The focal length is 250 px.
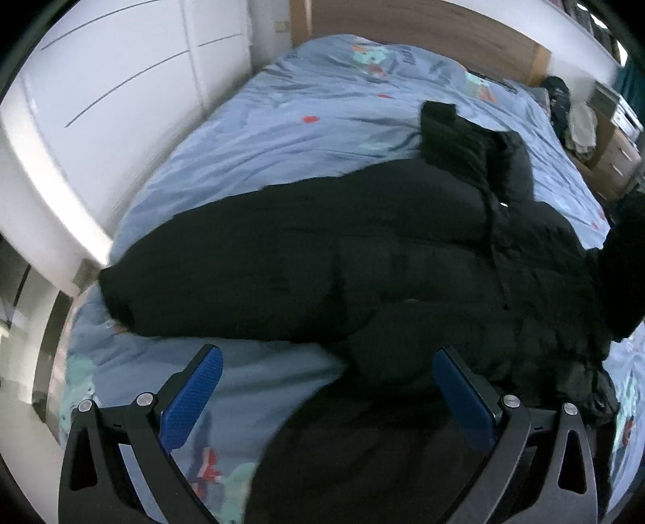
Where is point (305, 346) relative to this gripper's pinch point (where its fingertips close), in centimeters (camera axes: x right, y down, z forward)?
(-2.2, 4.1, 12.1)

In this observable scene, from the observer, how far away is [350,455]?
0.168 m

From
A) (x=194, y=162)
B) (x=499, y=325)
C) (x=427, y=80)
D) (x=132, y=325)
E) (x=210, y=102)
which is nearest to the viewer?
(x=499, y=325)

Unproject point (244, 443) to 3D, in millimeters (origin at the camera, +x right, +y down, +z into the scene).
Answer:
(-87, 178, 205)

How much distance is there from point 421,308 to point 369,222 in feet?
0.409

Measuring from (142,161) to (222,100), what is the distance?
0.628 metres

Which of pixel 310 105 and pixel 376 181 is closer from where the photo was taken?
pixel 376 181

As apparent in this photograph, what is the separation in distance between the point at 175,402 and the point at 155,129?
0.977 metres

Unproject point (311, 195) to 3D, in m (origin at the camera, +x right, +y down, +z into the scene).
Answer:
(-0.020, -0.103, 0.313)

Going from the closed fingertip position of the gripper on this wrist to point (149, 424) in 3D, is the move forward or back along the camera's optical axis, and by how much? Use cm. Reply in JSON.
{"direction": "back", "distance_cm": 8.1}

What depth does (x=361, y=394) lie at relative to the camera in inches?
7.73

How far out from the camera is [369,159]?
0.422 metres

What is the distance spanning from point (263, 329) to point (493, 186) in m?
0.425

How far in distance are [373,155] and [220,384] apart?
444 millimetres

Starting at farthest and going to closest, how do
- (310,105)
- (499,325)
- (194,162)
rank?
(310,105), (194,162), (499,325)

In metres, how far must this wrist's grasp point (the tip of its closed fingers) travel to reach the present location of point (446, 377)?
0.066

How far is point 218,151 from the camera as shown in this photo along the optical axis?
442 millimetres

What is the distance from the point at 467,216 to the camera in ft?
0.978

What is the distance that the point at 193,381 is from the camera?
0.260 feet

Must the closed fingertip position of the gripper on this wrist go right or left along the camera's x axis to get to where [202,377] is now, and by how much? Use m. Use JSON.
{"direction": "left", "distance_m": 0.051}

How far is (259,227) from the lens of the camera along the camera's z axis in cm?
28.3

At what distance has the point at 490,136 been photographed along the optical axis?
371 mm

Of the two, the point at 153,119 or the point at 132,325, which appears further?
the point at 153,119

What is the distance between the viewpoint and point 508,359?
0.195 metres

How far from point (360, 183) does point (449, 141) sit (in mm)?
206

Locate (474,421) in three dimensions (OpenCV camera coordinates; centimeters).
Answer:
(5.1, 5.1, 6.3)

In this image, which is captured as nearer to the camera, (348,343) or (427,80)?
(348,343)
